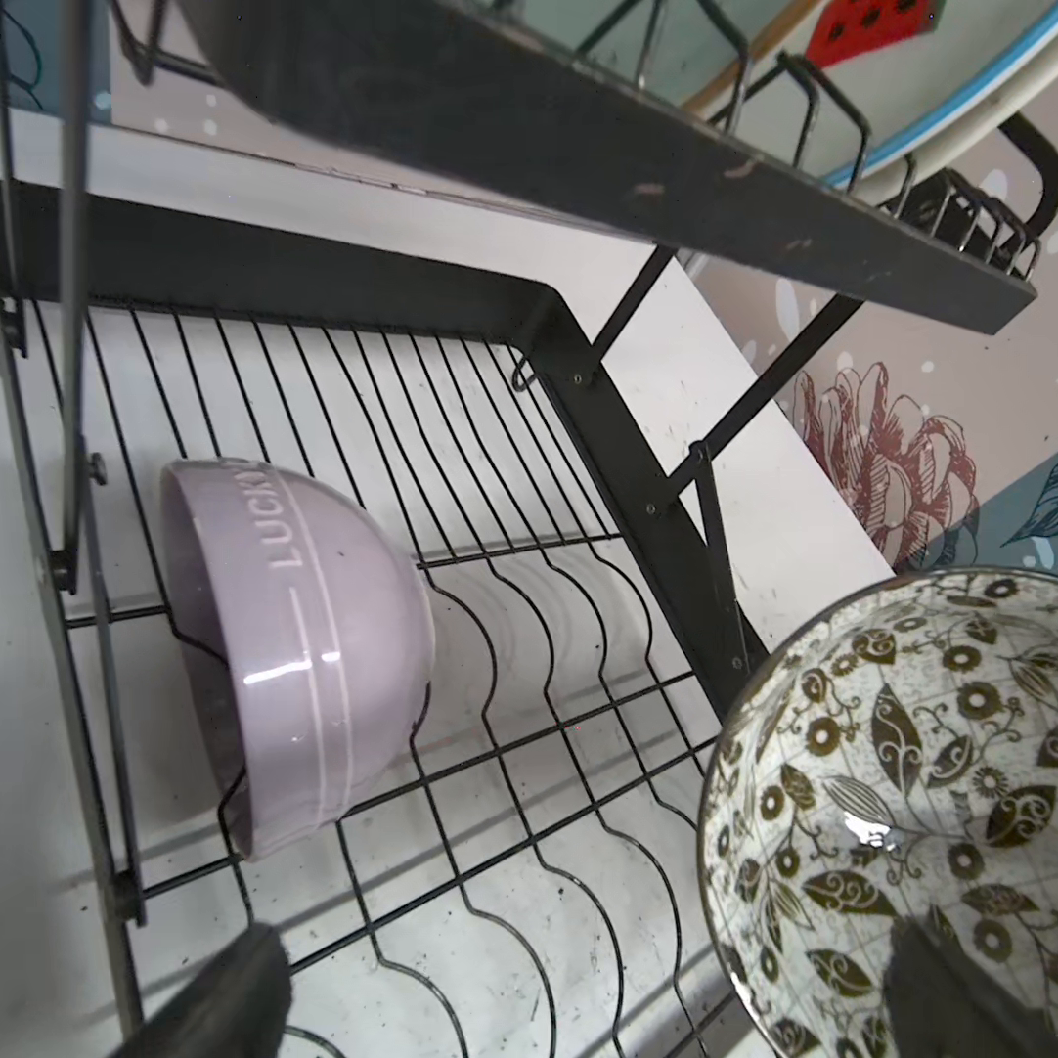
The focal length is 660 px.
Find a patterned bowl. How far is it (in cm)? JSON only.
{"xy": [990, 760], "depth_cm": 18.0}
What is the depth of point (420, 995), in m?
0.239
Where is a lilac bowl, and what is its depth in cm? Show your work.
Pixel: (291, 584)
Endpoints: (263, 463), (350, 805)
Size in pixels = √((350 - 263)² + (805 - 463)²) = 353 px
Physical size ≈ 9.4 cm
Depth = focal length · physical size / size in pixels = 660 · 9.4 / 353 = 17.6 cm
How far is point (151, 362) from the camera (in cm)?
30.9
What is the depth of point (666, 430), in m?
0.541
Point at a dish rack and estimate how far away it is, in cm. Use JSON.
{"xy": [520, 1020], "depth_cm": 25.2}
